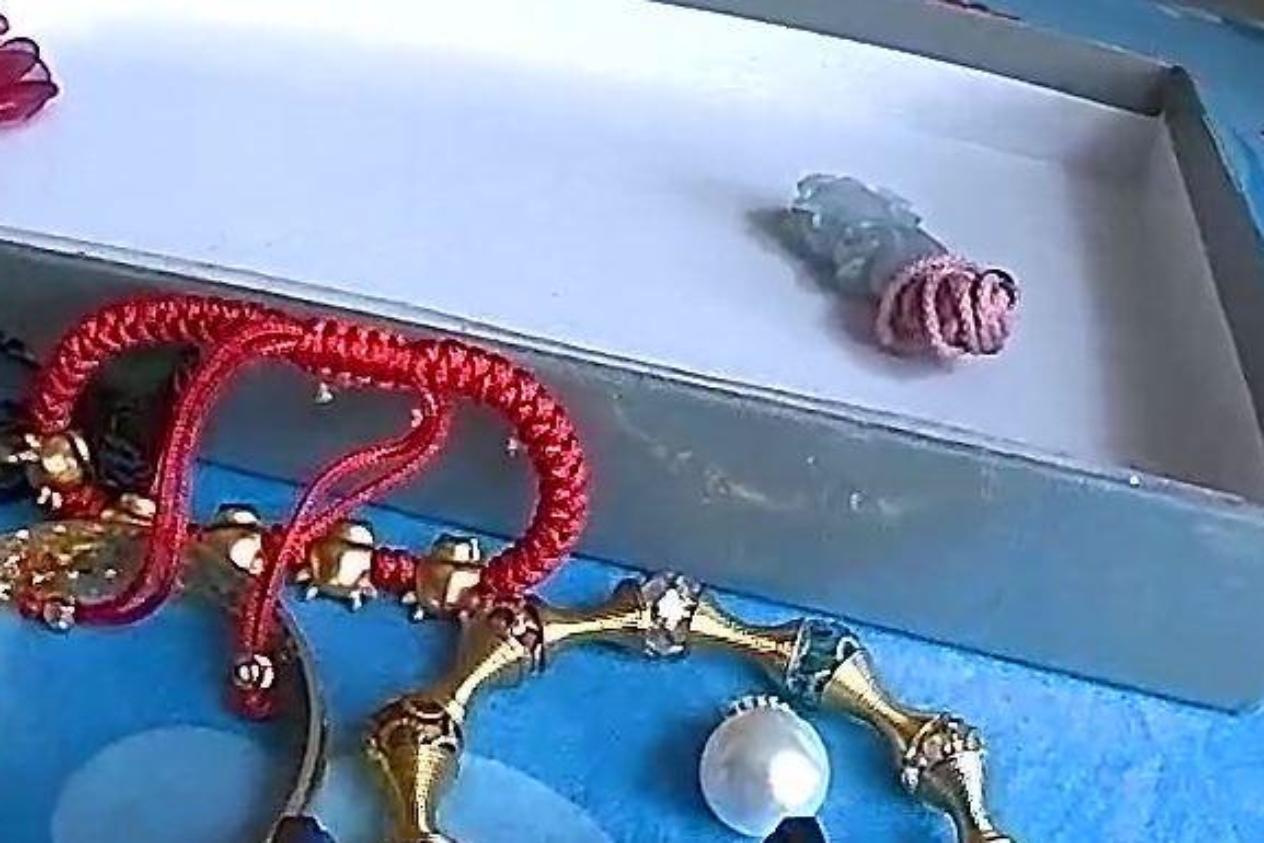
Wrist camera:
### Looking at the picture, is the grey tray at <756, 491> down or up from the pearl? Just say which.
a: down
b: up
b

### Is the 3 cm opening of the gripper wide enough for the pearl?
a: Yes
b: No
a

